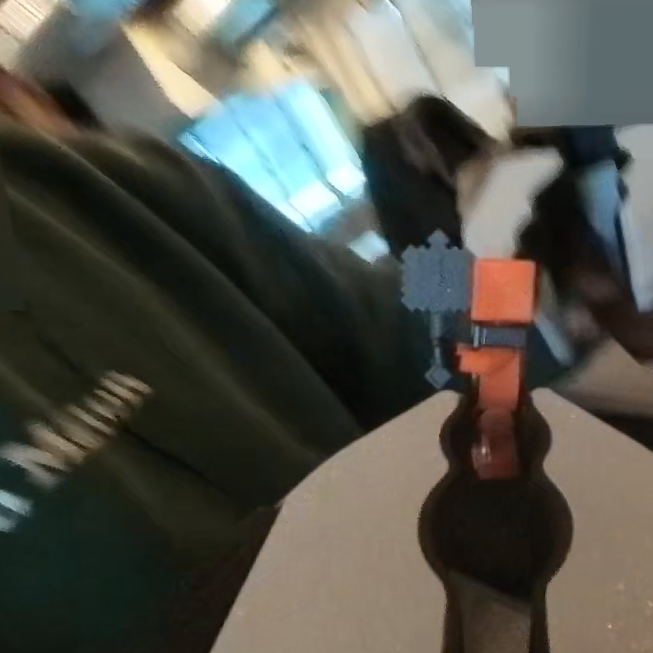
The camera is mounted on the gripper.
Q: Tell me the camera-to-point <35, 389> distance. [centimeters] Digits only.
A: 30.7
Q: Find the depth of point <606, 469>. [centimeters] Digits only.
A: 9.2
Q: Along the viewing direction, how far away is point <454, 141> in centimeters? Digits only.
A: 163.4
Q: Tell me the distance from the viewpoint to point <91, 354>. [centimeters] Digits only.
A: 33.5
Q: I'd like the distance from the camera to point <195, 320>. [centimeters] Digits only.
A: 39.3
